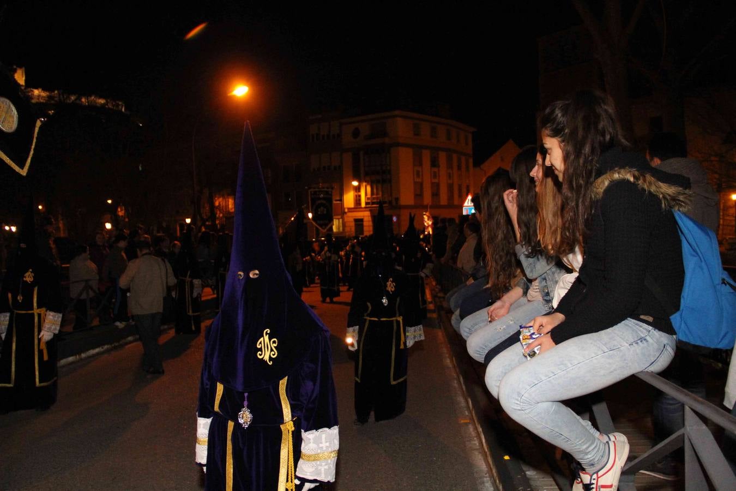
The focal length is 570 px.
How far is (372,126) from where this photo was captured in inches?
2608

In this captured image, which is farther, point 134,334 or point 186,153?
point 186,153

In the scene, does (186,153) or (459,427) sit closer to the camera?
(459,427)

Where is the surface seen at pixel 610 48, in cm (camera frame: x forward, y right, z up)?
(1039, 439, 356)

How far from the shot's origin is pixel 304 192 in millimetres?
71312

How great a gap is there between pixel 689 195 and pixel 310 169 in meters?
69.4

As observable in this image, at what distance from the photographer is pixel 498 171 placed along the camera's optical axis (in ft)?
15.1

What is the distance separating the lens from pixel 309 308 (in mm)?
3447

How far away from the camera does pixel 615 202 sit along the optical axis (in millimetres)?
2340

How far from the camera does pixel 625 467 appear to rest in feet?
8.87

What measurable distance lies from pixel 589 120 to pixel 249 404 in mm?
2324

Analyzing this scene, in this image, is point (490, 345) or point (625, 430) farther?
point (625, 430)

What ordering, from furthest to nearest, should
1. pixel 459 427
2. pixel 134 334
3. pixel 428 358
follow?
pixel 134 334, pixel 428 358, pixel 459 427

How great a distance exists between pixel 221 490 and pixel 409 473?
2.42 m

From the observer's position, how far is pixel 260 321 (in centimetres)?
319

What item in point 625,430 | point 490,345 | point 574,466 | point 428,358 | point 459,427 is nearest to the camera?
point 574,466

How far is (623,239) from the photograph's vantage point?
2.30 meters

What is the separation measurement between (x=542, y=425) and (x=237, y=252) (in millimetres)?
1824

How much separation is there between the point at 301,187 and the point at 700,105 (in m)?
51.5

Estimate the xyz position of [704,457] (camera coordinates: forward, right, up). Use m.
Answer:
(2.17, 1.27, -0.80)

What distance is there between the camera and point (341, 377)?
351 inches

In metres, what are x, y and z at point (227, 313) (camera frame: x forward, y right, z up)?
(3.26, -0.80, -0.39)

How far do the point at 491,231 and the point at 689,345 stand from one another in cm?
198
